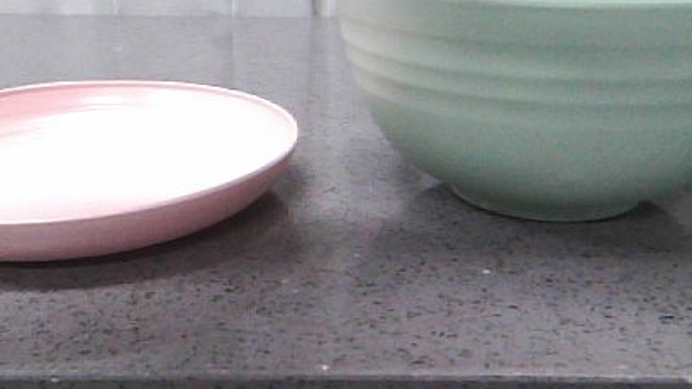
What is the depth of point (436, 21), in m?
0.286
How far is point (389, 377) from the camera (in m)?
0.251
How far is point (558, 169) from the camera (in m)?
0.301
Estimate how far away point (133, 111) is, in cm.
45.9
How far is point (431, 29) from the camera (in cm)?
28.9
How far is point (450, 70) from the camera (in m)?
0.293
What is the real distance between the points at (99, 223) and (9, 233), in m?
0.030
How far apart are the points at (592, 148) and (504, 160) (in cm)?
3.1
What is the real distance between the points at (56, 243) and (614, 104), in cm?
19.6
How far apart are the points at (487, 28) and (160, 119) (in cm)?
23.2
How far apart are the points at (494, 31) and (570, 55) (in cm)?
2.6
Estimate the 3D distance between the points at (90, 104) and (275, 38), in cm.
41.1
